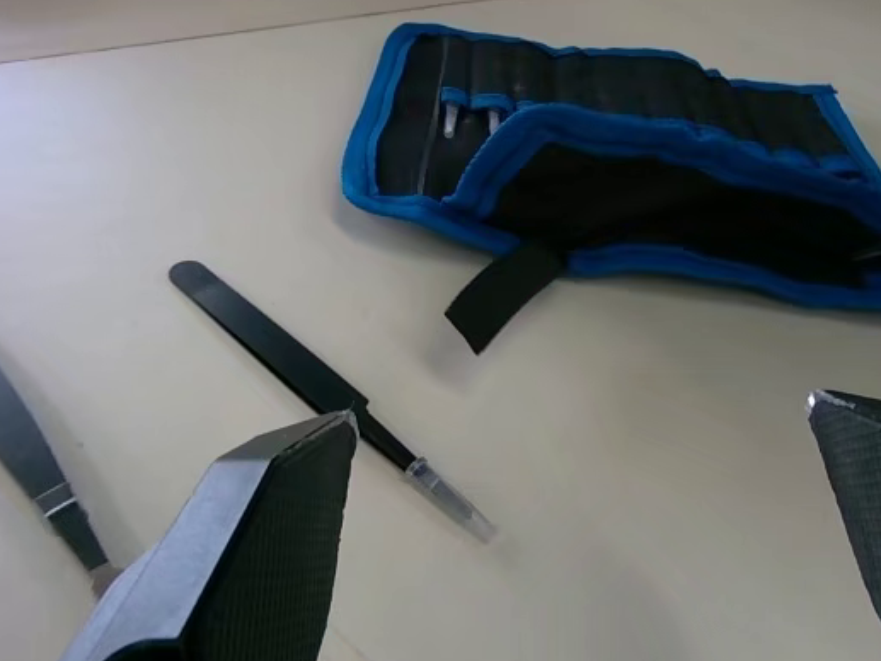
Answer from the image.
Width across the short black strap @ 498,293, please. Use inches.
Around 0.6 in, I'd say.
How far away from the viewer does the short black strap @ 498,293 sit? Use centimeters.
Approximately 19.3 cm.
